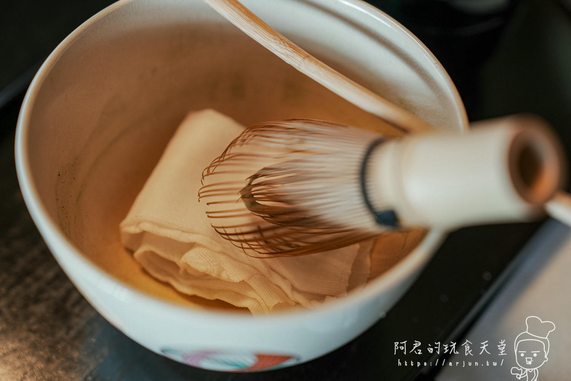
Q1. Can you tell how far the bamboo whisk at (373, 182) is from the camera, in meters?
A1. Around 0.173 meters.

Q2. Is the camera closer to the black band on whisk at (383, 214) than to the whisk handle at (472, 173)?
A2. No.

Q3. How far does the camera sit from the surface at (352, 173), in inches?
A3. Around 7.1 inches.

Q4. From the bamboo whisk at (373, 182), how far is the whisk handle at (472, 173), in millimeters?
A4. Around 33 millimeters.

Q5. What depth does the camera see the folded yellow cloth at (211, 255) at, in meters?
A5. Around 0.221 meters.

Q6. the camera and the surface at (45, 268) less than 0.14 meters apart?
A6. No.

